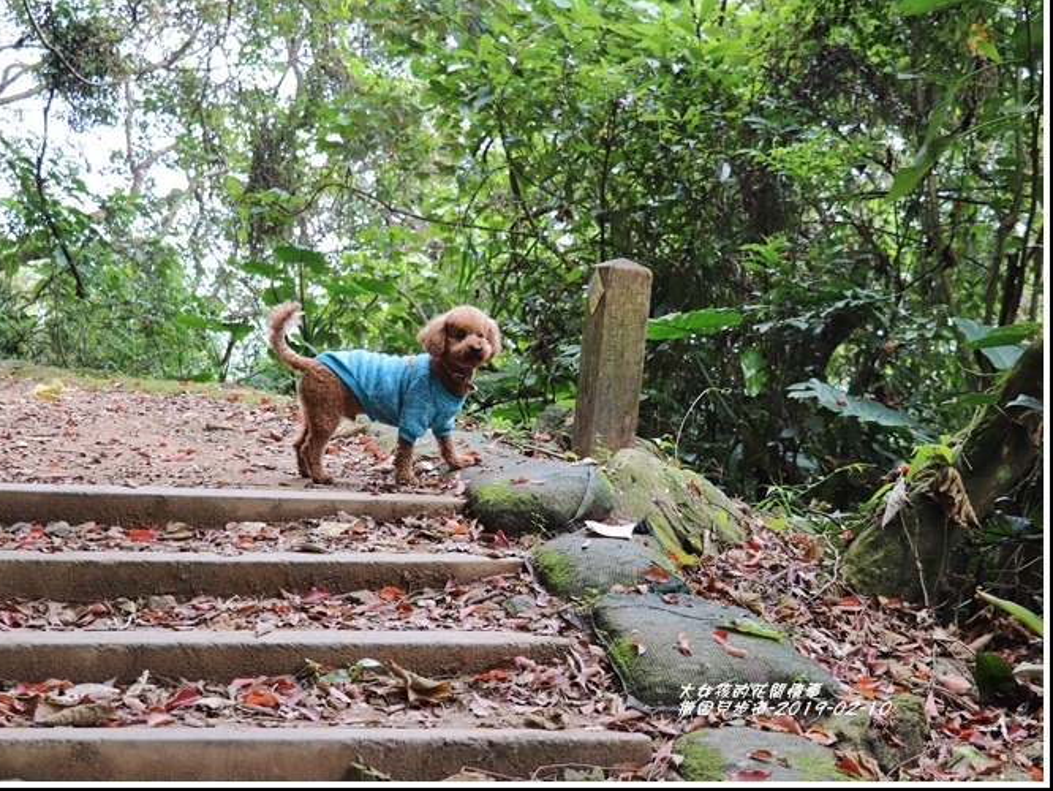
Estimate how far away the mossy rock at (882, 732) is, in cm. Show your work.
Opposite edges: (823, 728), (924, 700)
Physical span ~ 33.8 cm
Span in the image = sqrt((924 - 823)**2 + (728 - 700)**2) = 105 px
Focal length ~ 980 px
Distance from the camera = focal length * physical span / span in the image = 980 * 33.8 / 105 = 315.5 cm
